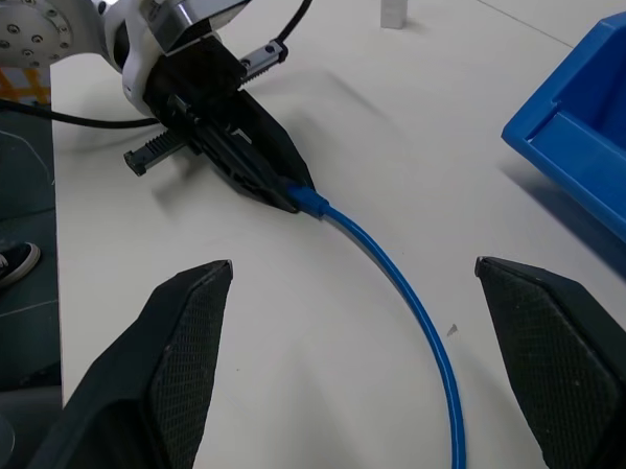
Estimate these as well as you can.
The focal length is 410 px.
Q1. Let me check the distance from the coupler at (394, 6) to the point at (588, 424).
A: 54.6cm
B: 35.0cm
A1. B

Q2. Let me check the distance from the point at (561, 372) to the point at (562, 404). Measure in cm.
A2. 0.5cm

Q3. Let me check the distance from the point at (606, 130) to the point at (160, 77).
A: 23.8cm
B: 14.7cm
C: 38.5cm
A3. A

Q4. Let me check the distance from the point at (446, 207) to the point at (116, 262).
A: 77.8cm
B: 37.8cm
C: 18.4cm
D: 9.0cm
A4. C

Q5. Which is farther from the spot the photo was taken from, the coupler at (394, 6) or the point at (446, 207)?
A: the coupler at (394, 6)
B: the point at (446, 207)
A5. A

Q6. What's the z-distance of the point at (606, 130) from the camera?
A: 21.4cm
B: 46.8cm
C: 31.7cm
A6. A

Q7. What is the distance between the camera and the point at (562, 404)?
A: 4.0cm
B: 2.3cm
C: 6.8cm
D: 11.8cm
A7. C

